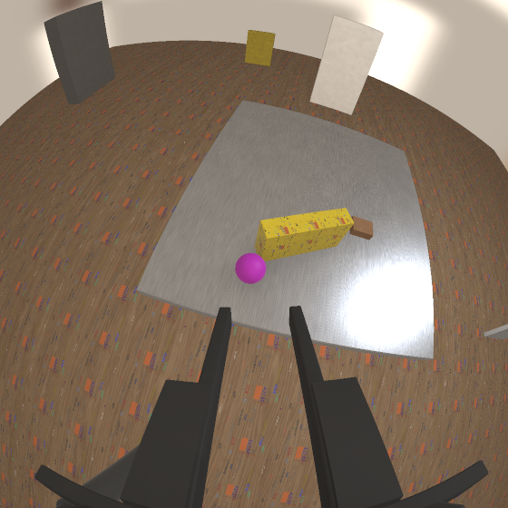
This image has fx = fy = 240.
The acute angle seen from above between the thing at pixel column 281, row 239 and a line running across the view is 15 deg.
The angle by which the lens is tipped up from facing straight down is 28 deg.
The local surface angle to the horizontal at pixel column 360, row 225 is 1 deg.
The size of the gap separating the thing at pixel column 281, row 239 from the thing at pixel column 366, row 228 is 50 mm.
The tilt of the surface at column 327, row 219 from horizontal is 0 deg.
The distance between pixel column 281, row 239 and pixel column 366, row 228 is 247 mm.
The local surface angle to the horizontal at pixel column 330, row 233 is 90 deg.
